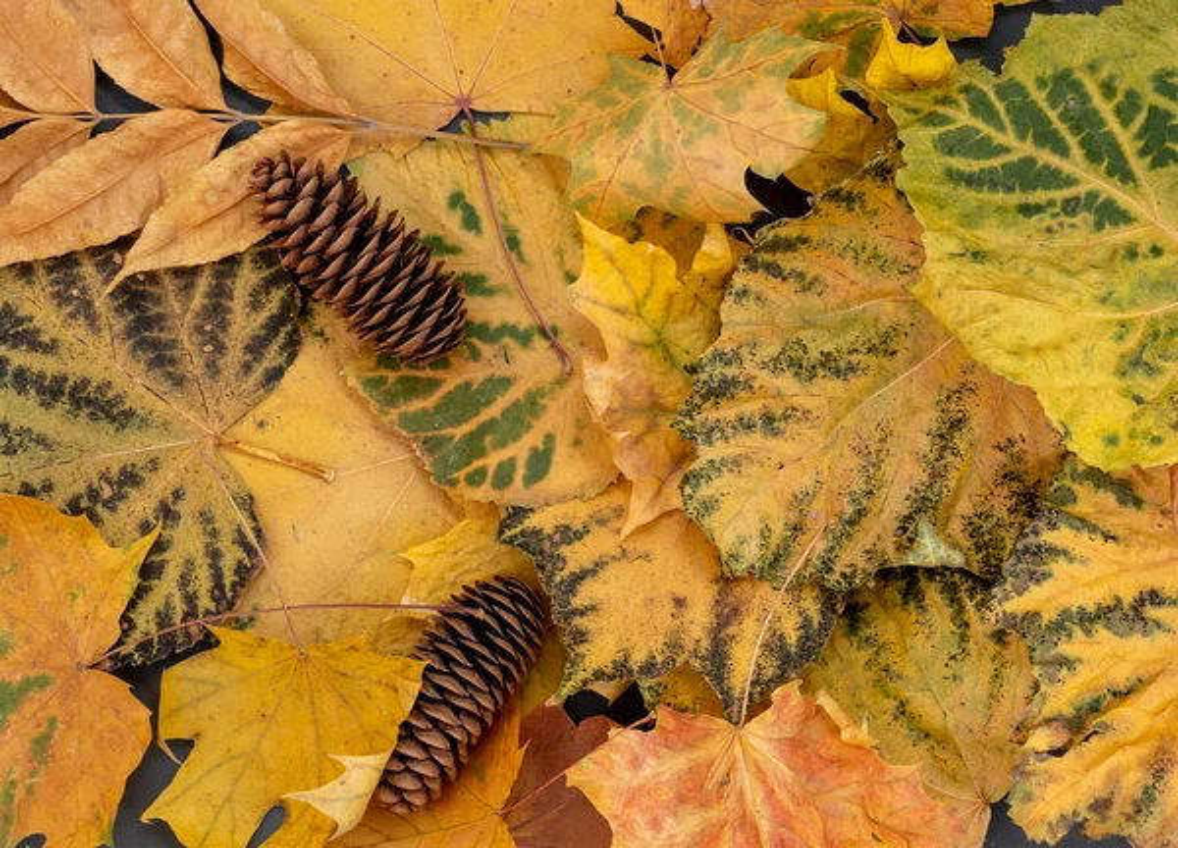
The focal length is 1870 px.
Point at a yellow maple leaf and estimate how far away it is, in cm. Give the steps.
Pixel: (648, 352)
Edges: (641, 525), (652, 246)
Span in pixels = √((652 - 641)² + (525 - 246)²) = 279 px
Actual span ≈ 10.5 cm
Depth = focal length × actual span / span in pixels = 1870 × 10.5 / 279 = 70.4 cm
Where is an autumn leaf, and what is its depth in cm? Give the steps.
Pixel: (853, 407)
Edges: (786, 222), (908, 560)
Span in pixels = √((908 - 786)² + (560 - 222)²) = 359 px
Actual span ≈ 13.6 cm
Depth = focal length × actual span / span in pixels = 1870 × 13.6 / 359 = 70.8 cm
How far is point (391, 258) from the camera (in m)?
0.71
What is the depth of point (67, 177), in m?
0.72
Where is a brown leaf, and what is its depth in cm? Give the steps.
Pixel: (224, 199)
Edges: (114, 281), (326, 124)
Span in pixels = √((326 - 114)² + (281 - 124)²) = 264 px
Actual span ≈ 10.2 cm
Depth = focal length × actual span / span in pixels = 1870 × 10.2 / 264 = 72.2 cm
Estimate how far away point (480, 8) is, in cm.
73.7
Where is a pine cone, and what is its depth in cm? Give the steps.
Pixel: (462, 686)
Edges: (393, 811), (519, 582)
Span in pixels = √((519 - 393)² + (811 - 582)²) = 261 px
Actual span ≈ 10.1 cm
Depth = focal length × actual span / span in pixels = 1870 × 10.1 / 261 = 72.4 cm
